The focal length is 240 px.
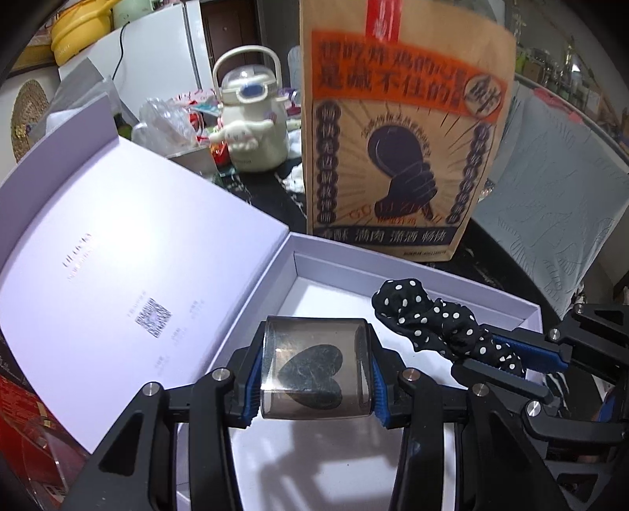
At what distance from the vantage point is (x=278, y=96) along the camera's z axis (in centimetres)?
27.0

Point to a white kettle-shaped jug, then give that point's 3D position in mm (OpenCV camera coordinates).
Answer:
(252, 121), at (-80, -188, 266)

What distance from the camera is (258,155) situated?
30.8cm

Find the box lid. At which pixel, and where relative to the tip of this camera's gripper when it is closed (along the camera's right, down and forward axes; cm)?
(117, 252), offset (-13.5, -4.4, -0.4)

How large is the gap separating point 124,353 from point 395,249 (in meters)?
0.230

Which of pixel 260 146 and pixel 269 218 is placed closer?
pixel 269 218

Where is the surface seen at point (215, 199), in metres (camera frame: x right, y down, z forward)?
(-0.076, -0.052, 0.172)

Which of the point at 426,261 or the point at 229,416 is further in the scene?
the point at 426,261

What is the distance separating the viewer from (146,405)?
5.4cm

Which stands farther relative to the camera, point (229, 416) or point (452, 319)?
point (452, 319)

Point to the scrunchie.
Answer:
[432,322]

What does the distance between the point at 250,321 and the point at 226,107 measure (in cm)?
28.8

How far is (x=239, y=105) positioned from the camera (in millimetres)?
254

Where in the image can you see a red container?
[19,405]

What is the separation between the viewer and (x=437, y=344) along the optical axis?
9.7cm

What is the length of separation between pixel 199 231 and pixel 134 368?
0.103 metres

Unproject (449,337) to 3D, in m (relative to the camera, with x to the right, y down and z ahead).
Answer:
(0.062, 0.032, 0.094)

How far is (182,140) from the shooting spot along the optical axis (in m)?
0.244

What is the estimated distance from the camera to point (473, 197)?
0.551ft

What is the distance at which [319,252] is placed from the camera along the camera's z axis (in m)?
0.191

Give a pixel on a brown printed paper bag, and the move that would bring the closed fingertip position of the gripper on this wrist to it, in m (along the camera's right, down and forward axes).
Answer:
(401, 137), offset (0.059, -0.120, 0.006)

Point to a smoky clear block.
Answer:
[314,370]

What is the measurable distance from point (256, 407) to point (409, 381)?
55 mm
